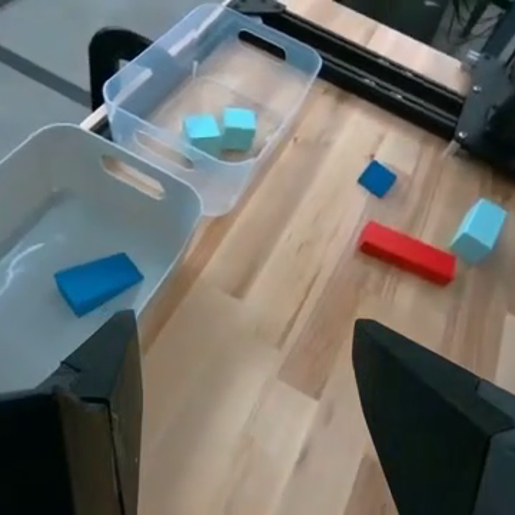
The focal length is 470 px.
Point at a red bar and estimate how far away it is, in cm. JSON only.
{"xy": [406, 246], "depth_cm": 43.5}
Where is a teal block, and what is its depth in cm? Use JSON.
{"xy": [479, 228], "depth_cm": 44.6}
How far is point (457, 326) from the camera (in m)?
0.415
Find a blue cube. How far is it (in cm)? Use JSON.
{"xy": [378, 178], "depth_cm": 48.1}
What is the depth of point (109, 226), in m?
0.394
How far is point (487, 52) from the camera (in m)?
1.240
